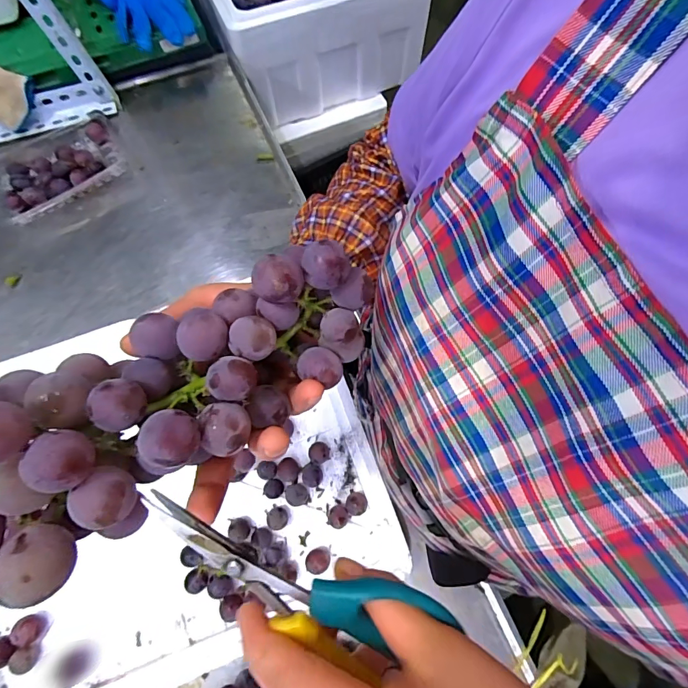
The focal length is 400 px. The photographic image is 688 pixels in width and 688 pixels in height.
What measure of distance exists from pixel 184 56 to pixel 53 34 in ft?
0.538

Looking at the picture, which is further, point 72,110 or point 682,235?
point 72,110

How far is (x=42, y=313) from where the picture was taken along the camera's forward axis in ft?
1.804

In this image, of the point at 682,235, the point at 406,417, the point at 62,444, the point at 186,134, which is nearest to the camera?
the point at 682,235

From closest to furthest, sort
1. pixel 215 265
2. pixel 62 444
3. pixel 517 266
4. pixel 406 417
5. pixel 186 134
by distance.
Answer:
pixel 62 444 < pixel 517 266 < pixel 406 417 < pixel 215 265 < pixel 186 134

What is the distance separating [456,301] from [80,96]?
706 mm

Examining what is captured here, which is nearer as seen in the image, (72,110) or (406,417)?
(406,417)

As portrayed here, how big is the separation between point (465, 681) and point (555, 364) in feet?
0.429

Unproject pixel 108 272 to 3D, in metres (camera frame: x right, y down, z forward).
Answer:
(-0.315, -0.097, 0.560)

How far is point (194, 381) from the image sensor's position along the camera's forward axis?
0.209 m

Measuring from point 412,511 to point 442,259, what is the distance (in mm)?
239

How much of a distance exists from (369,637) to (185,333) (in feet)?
0.509

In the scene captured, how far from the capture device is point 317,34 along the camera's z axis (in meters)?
0.656

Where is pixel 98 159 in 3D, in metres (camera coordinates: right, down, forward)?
(-0.358, -0.272, 0.609)

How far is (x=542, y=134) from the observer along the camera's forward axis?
15.9 centimetres

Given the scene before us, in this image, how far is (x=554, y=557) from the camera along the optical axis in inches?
7.33

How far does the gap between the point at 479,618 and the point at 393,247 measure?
427mm

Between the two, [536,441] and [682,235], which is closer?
[682,235]

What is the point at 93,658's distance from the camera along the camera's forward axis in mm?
418

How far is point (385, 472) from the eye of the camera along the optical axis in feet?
1.215

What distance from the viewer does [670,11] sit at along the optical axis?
129mm

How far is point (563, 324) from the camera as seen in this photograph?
0.569 ft

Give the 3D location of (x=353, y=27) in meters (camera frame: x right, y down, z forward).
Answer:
(0.019, -0.540, 0.672)
